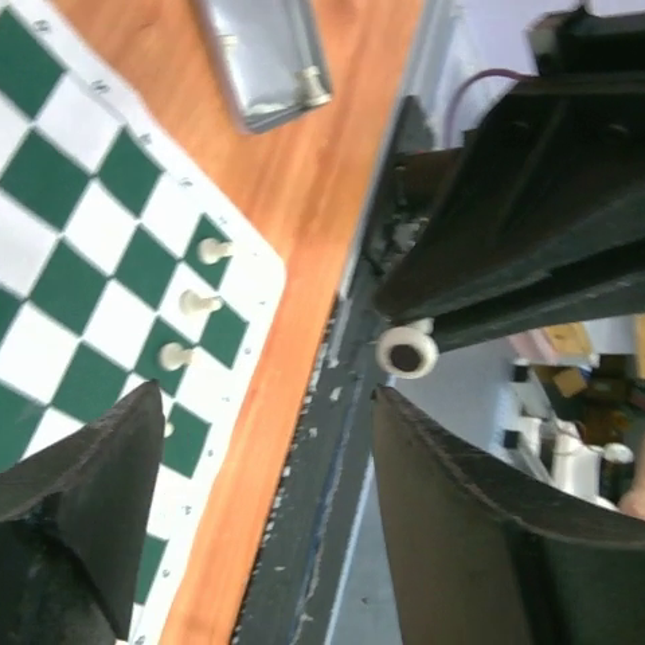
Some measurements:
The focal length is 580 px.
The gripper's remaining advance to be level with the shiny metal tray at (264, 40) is 33.1 centimeters.
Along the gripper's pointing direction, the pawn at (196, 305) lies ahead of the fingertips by 15.4 centimeters.
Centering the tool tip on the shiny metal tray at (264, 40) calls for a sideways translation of 0.6 centimeters to the left.
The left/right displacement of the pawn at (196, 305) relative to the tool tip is 4.5 centimeters to the left.
